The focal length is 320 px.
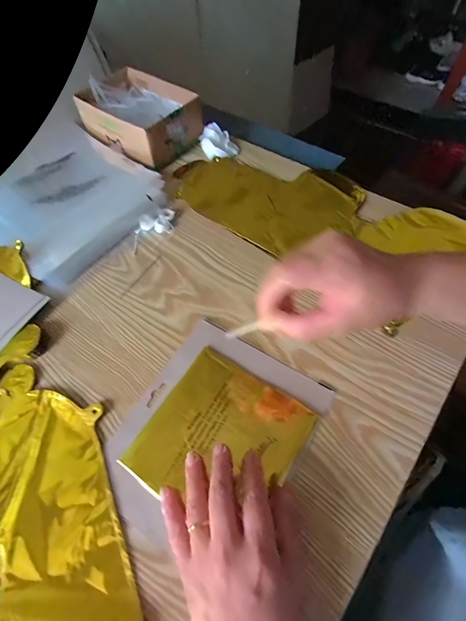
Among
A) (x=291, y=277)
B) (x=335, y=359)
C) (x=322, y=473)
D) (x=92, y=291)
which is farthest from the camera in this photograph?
(x=92, y=291)

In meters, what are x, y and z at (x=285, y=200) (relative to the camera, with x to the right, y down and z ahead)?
(0.075, -0.157, 0.455)

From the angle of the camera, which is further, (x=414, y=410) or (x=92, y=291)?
(x=92, y=291)

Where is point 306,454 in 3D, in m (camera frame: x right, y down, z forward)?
(0.068, 0.133, 0.292)

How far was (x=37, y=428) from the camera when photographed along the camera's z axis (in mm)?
317

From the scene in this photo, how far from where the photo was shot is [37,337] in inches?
14.49

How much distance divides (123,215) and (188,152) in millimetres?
189

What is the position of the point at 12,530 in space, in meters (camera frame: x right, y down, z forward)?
(-0.190, 0.190, 0.273)

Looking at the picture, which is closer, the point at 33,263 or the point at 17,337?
the point at 17,337

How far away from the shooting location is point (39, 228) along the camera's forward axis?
44.8cm

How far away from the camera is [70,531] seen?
0.268m

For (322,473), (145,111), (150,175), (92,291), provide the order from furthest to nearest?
(145,111)
(150,175)
(92,291)
(322,473)

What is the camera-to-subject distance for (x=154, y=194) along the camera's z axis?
475 millimetres

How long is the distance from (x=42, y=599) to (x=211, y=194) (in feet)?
1.574

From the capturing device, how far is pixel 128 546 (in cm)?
26.4

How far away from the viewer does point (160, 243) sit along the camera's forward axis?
0.444m

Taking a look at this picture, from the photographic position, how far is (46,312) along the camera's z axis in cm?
39.1

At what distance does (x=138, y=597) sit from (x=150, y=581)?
0.013 metres

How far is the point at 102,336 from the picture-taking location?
0.371m

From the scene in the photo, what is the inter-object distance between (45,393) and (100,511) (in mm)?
134

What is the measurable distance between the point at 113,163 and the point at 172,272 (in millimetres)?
243

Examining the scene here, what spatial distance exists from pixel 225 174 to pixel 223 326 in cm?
26.8

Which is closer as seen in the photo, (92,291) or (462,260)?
(462,260)
